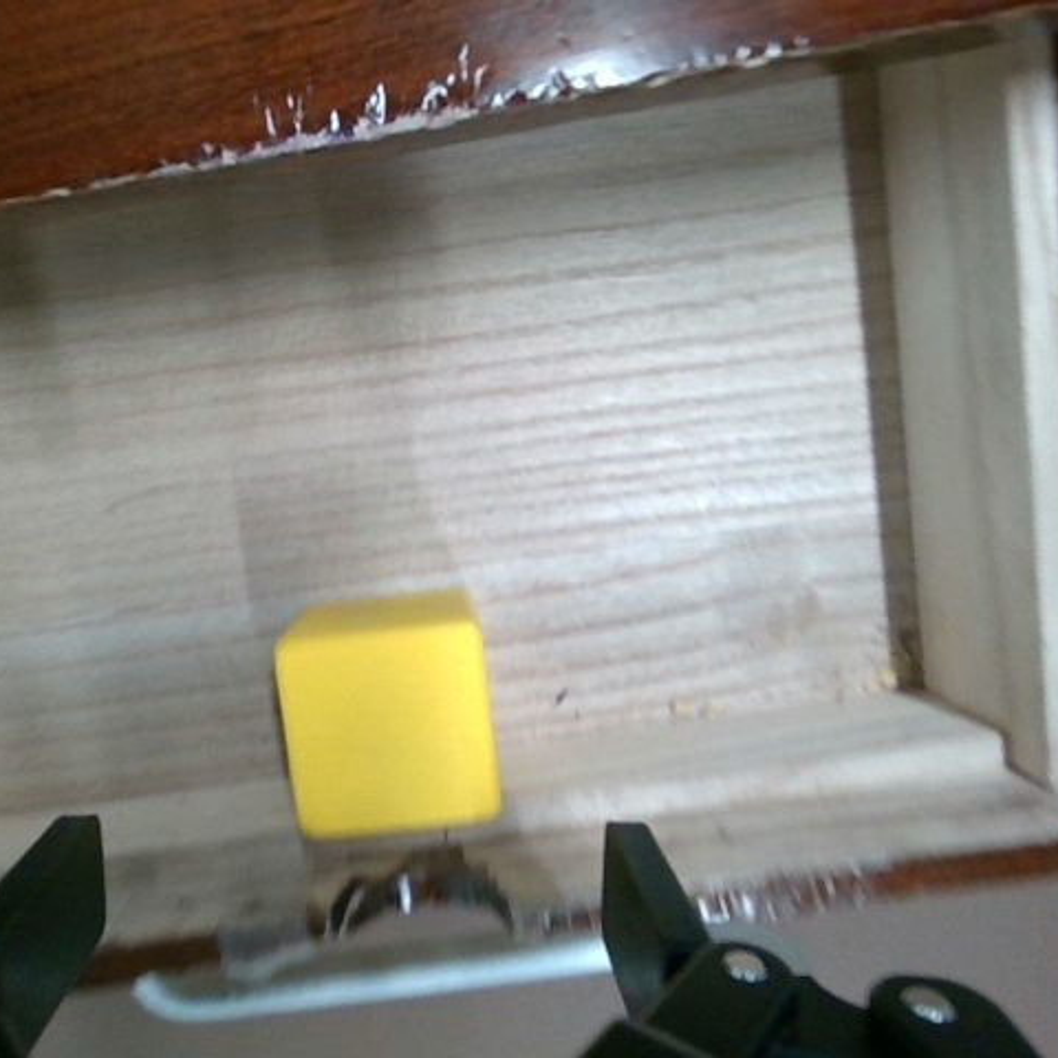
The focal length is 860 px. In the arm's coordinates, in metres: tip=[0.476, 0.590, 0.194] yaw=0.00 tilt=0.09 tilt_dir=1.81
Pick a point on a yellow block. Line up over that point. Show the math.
Yellow block: pixel (386, 710)
Going straight down, the gripper lands at: (374, 778)
Offset right in the image ~ 0.003 m
Offset up in the image ~ 0.016 m
Image right, in the arm's axes = (cos(yaw), sin(yaw)) = (cos(0.00), sin(0.00)) = (1.000, 0.000)
Image up, in the arm's axes = (-sin(yaw), cos(yaw)) = (0.000, 1.000)
Move = offset right * image right + offset up * image up = 0.003 * (1.000, 0.000) + 0.016 * (0.000, 1.000) = (0.003, 0.016) m
Target = tip + move = (0.476, 0.590) + (0.003, 0.016) = (0.479, 0.606) m
Length of the move = sqrt(0.003**2 + 0.016**2) = 0.016 m
Lined up before moving (within 0.02 m)? 0.016 < 0.02, so yes
